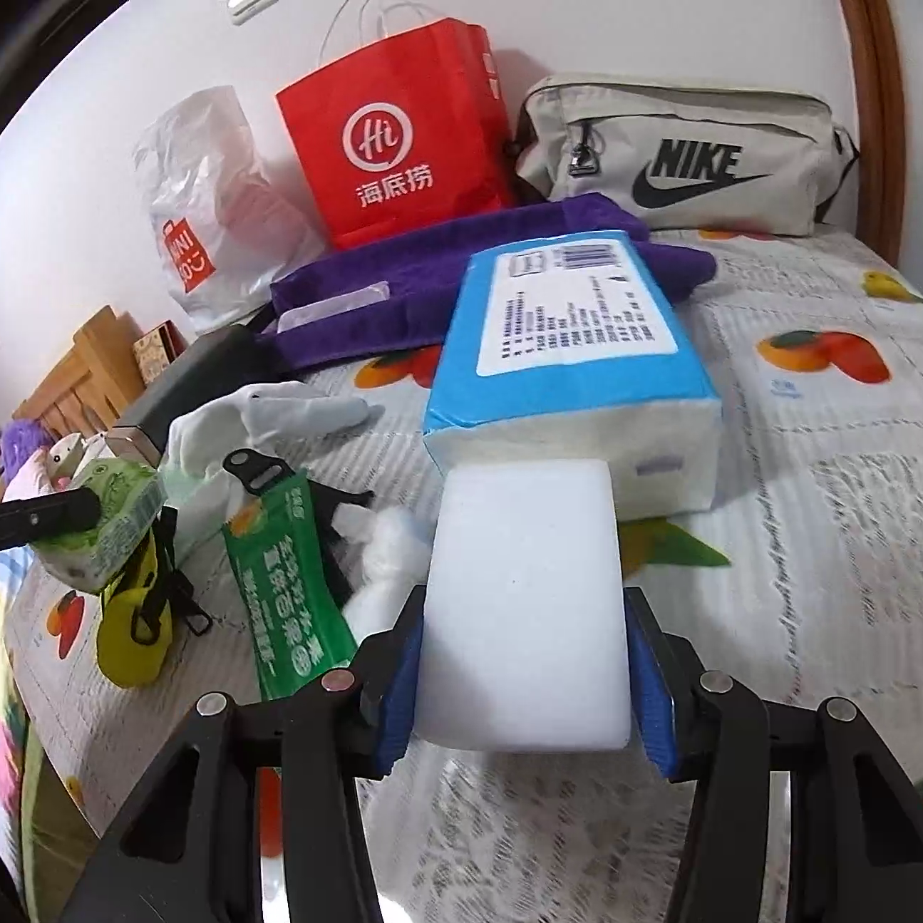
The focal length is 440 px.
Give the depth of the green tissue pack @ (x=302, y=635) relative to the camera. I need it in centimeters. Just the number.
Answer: 13.4
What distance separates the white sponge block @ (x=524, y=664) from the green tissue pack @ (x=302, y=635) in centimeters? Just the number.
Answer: 9.1
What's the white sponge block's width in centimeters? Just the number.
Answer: 4.8
